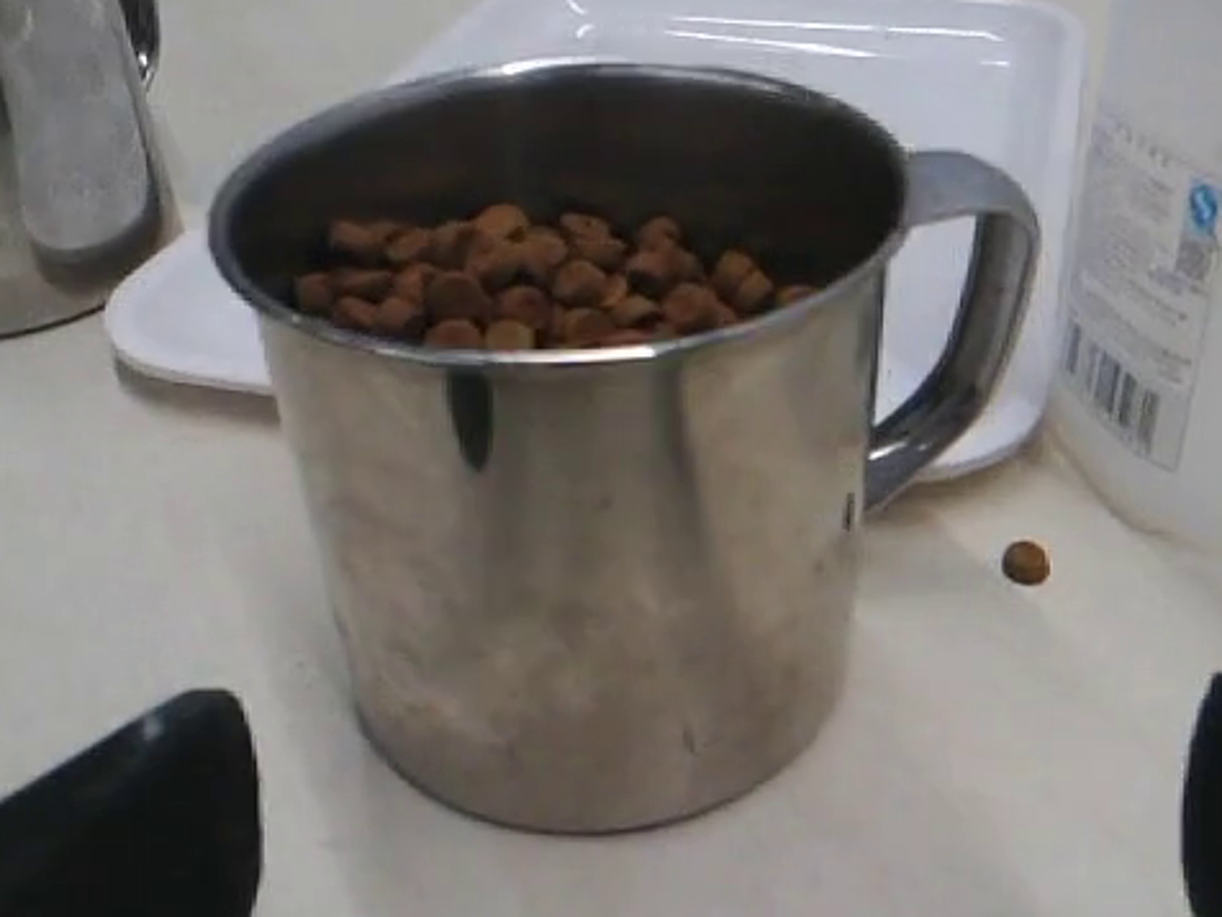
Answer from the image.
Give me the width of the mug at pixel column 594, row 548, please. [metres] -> About 0.105m.
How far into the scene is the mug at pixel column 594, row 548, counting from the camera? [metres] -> Its depth is about 0.141m.
